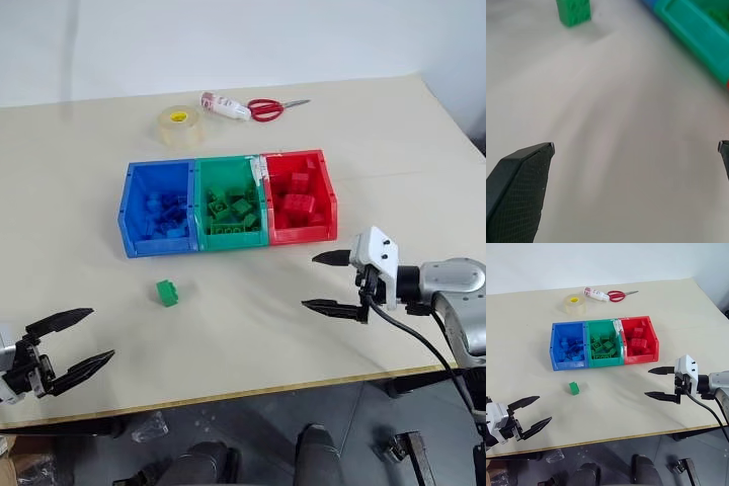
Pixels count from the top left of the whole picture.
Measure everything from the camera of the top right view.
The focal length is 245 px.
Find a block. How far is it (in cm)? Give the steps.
Position in the image: (573, 6)
Opposite edges: (558, 10), (589, 2)
Size in the image = √((589 - 558)² + (10 - 2)²) = 32 px
True size ≈ 3.5 cm
Depth = focal length · true size / size in the image = 245 · 3.5 / 32 = 26.8 cm
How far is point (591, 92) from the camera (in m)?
0.219
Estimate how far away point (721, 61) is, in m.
0.187
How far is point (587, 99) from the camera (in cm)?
21.5
